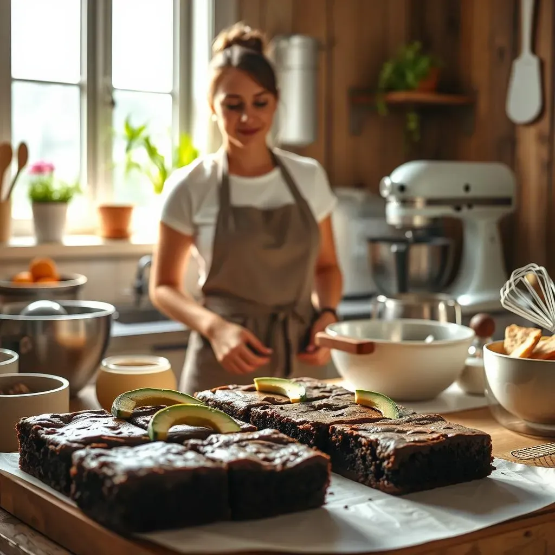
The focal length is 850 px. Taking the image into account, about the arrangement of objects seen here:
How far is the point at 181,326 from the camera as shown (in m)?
2.51

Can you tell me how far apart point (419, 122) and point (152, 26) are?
47.5 inches

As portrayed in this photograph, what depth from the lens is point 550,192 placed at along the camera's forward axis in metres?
3.07

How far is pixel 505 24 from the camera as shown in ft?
10.5

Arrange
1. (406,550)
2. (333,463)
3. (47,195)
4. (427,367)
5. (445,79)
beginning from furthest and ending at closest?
(445,79)
(47,195)
(427,367)
(333,463)
(406,550)

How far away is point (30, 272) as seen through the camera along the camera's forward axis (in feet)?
7.62

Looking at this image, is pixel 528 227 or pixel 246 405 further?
pixel 528 227

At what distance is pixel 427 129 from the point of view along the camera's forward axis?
3.60 m

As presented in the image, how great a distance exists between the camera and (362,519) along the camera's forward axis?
2.66 ft

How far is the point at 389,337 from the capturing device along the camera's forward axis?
1.45m

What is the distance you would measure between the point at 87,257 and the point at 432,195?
1.17m

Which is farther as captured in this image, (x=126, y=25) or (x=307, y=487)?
(x=126, y=25)

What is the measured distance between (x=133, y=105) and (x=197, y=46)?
0.33 metres

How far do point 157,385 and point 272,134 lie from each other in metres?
2.10

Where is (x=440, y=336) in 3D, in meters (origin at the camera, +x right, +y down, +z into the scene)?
(0.27, 0.10, 1.41)

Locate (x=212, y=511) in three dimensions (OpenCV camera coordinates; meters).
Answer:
(-0.06, 0.22, 0.79)

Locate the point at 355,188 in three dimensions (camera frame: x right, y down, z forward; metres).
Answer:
(0.31, -0.35, 3.34)

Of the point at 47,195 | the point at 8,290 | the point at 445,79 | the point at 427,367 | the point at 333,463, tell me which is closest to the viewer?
the point at 333,463

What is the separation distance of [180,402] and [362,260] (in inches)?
84.8

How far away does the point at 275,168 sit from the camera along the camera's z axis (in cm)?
194

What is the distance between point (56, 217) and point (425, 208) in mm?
1201

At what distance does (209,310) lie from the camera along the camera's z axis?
72.9 inches

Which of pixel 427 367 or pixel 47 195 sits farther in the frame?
pixel 47 195
